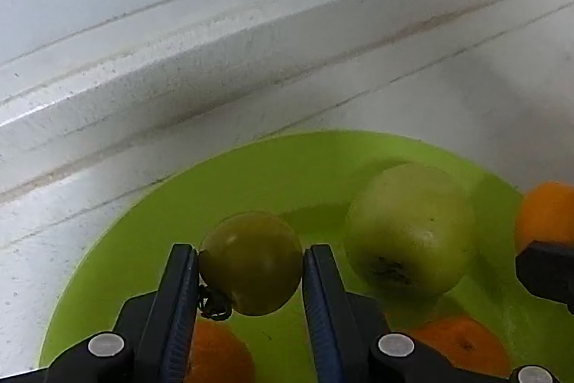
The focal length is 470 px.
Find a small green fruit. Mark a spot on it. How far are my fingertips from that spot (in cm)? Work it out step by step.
Where the fingertips would meet: pixel (248, 261), depth ~ 13.1 cm
Small green fruit: pixel (252, 262), depth ~ 10.9 cm
Forward = object depth - fingertip depth = 10.9 - 13.1 = -2.2 cm
Right of the fingertips ~ 0.1 cm
Down from the fingertips ~ -0.6 cm
Distance = sqrt(forward**2 + right**2 + down**2) = sqrt((-2.2)**2 + 0.1**2 + (-0.6)**2) = 2.3 cm
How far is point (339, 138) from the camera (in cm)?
20.3
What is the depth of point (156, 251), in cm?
17.7
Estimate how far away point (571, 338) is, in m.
0.14
